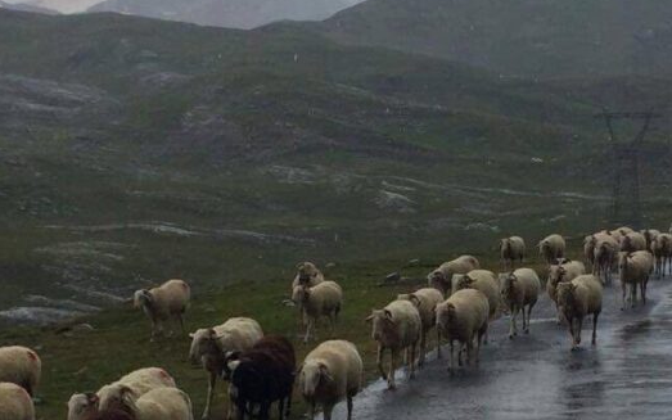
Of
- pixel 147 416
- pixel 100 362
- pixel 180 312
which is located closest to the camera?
pixel 147 416

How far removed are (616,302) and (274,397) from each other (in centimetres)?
2722

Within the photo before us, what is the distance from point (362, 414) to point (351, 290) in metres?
27.0

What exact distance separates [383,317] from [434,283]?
48.3ft

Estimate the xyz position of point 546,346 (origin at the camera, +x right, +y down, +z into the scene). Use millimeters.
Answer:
(6389, 4130, 38337)

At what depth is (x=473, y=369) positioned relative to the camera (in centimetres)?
3440

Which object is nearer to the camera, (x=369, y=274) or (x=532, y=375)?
(x=532, y=375)

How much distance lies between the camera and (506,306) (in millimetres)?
42757

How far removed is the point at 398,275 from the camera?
198 ft

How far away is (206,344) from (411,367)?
6.97m

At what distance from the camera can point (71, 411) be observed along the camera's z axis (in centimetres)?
2240

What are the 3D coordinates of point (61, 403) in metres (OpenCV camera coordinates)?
(-6.53, 4.62, 30.58)

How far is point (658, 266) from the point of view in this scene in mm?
64604

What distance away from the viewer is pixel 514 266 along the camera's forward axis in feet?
210

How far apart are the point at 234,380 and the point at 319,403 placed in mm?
3133

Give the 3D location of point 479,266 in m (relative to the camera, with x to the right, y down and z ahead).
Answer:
(6.80, 2.67, 59.98)

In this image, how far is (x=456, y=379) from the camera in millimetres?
32921

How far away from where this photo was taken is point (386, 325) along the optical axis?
3175 centimetres

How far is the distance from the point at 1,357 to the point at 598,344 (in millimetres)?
18049

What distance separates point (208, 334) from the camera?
2908 centimetres

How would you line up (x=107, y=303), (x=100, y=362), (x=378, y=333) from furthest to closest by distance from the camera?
(x=107, y=303)
(x=100, y=362)
(x=378, y=333)

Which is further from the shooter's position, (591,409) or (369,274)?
(369,274)

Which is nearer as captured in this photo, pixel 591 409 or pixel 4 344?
pixel 591 409
